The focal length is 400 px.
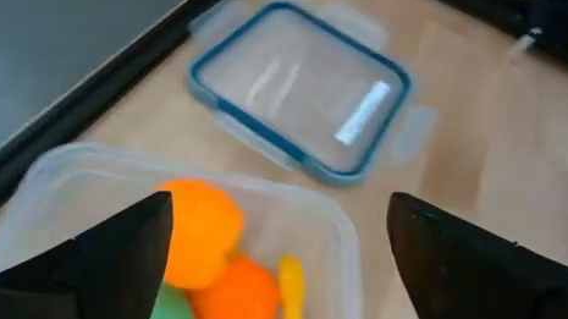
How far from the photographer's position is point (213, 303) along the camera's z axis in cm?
20.6

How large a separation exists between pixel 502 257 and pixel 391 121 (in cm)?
29.5

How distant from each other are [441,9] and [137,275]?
52.9 centimetres

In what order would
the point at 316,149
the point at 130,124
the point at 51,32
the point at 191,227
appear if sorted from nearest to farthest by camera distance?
1. the point at 191,227
2. the point at 130,124
3. the point at 316,149
4. the point at 51,32

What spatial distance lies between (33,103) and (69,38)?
1.084 feet

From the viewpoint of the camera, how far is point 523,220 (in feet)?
1.14

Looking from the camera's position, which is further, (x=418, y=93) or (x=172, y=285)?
(x=418, y=93)

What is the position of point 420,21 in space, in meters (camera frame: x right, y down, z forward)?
(0.161, -0.164, 0.478)

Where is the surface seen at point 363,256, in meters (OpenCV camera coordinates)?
(0.055, 0.067, 0.287)

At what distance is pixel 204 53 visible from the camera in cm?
33.9

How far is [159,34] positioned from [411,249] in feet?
0.97

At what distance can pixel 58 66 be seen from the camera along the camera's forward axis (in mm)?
1318

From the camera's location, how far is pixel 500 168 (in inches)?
14.75

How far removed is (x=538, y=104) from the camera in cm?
44.5

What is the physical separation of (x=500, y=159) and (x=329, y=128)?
16.9cm

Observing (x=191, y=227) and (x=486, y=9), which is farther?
(x=486, y=9)

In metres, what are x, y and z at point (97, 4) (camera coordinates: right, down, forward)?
(-0.771, -0.640, 1.534)

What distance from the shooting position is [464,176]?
0.36 meters

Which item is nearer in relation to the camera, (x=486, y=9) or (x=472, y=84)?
(x=472, y=84)

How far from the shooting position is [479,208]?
342 millimetres

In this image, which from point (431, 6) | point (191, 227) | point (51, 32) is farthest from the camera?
point (51, 32)

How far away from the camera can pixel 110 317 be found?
0.222 ft

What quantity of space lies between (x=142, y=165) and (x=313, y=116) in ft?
0.55
